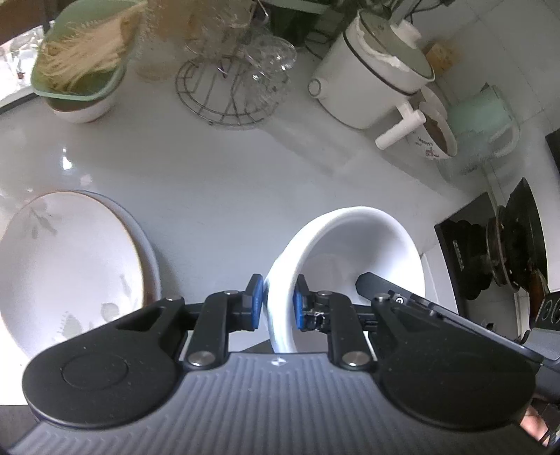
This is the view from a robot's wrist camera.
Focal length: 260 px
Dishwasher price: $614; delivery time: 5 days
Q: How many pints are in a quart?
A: 2 pints
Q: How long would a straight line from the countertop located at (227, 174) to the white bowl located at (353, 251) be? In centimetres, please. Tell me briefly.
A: I'd say 21.2 centimeters.
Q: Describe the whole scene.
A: A black gripper holds a white dish over a pale kitchen counter. Other white dishes sit to the left, and a round wire rack with glasses stands at the back. A white pot with a handle and a green pitcher are to the right, near a tiled wall.
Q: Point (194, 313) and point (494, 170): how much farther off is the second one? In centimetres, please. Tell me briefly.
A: Around 61.7 centimeters, I think.
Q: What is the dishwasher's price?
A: $614
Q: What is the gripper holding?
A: The gripper is holding a white dish by its edge.
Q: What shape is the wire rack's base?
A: Round
